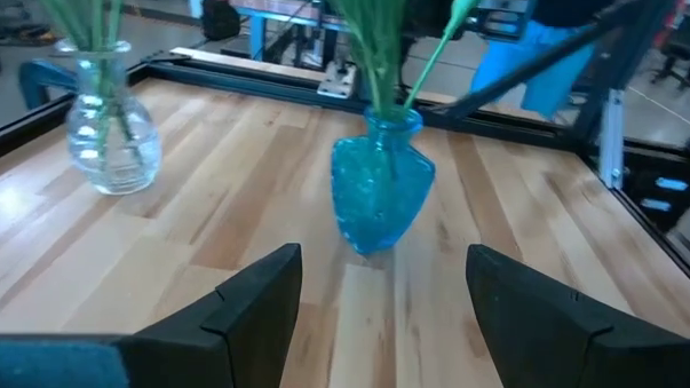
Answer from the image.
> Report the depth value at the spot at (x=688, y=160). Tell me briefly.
23.9 inches, roughly.
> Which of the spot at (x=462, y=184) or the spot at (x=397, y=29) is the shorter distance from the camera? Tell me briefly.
The nearer one is the spot at (x=397, y=29).
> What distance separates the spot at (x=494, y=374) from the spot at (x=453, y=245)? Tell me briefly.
The distance is about 5.4 inches.
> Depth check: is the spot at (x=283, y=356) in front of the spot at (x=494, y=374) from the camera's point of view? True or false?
true
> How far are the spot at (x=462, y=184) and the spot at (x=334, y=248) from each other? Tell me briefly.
I'd say 8.5 inches.
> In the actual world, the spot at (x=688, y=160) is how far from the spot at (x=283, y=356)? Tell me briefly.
Best guess: 31.3 inches.
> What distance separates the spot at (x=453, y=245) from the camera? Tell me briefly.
That's 14.5 inches.
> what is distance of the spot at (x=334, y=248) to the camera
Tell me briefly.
I'd estimate 13.4 inches.
